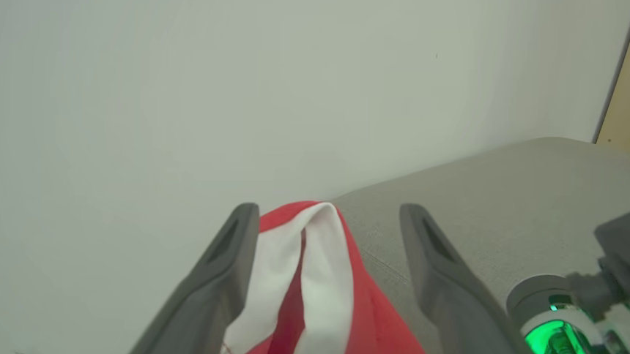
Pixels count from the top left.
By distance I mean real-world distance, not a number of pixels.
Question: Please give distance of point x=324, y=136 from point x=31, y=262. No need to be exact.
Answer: About 0.47 m.

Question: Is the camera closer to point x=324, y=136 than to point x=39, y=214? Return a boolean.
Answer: False

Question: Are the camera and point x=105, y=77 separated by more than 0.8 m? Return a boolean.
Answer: False

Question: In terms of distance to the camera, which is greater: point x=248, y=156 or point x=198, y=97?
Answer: Point x=248, y=156.

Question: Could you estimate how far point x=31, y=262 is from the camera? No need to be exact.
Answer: About 0.47 m.

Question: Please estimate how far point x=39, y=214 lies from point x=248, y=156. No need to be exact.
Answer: About 0.28 m.

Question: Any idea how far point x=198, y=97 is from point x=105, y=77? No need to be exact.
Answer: About 0.12 m.

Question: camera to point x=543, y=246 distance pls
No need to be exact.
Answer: About 0.49 m.

